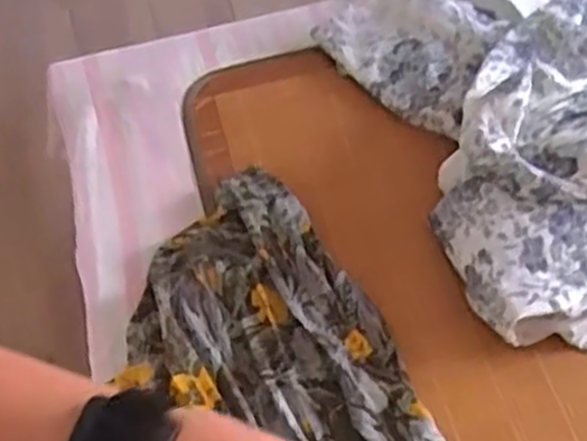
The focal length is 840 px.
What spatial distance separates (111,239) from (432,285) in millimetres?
427

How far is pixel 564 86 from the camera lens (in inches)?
43.32

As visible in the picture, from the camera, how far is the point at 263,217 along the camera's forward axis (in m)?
1.102

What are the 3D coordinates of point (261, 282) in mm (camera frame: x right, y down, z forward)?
(-40, 77, 1053)

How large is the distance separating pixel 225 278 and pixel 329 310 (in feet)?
0.450

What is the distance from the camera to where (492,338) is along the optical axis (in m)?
1.010

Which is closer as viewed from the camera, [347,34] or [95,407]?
[95,407]

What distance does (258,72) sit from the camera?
1.295 metres

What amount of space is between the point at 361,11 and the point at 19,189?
0.902m

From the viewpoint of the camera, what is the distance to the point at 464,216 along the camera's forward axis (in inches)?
41.47

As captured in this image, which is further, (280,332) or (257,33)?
(257,33)

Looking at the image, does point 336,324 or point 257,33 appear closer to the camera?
point 336,324

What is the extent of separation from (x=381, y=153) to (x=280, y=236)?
0.208 meters

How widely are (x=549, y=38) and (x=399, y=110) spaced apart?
0.762 feet

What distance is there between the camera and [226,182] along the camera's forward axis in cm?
115.6

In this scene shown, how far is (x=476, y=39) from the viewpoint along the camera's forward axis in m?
1.228

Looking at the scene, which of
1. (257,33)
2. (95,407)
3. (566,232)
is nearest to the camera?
(95,407)

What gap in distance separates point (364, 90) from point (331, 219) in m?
0.208

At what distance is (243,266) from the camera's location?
1.071 meters

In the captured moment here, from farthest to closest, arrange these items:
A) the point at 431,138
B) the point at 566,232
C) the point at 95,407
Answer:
the point at 431,138, the point at 566,232, the point at 95,407

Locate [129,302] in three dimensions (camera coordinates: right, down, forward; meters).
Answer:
(-0.206, 0.102, 1.048)

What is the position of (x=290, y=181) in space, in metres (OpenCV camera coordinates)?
(-0.004, -0.055, 1.192)

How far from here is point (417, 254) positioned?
1105 mm
